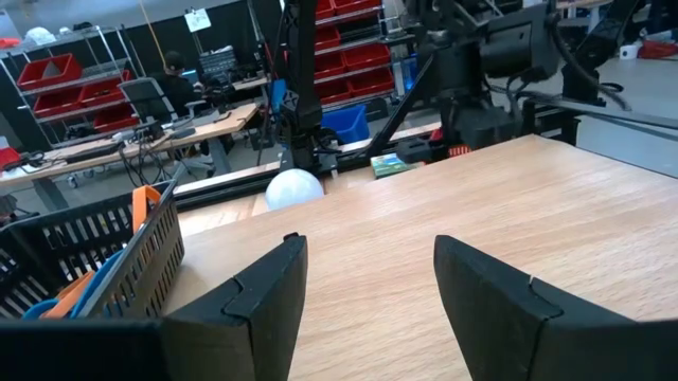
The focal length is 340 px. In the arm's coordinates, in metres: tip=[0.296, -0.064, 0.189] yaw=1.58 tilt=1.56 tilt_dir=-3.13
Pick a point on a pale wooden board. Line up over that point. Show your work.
Pale wooden board: at (568, 212)
Where the gripper would land: (399, 363)
Offset right in the picture: about 0.106 m
Offset up in the picture: about 0.075 m
Picture right, in the arm's axes = (cos(yaw), sin(yaw)) = (cos(1.58), sin(1.58)) = (-0.009, 1.000)
Picture up, in the arm's axes = (-sin(yaw), cos(yaw)) = (-1.000, -0.009)
Move = offset right * picture right + offset up * picture up = 0.106 * (-0.009, 1.000) + 0.075 * (-1.000, -0.009) = (-0.076, 0.105) m
Goal = tip + move = (0.296, -0.064) + (-0.076, 0.105) = (0.220, 0.041) m
Length of the move = sqrt((-0.076)^2 + 0.105^2) = 0.130 m
Already lined up (within 0.02 m)? 0.130 >= 0.02, so no
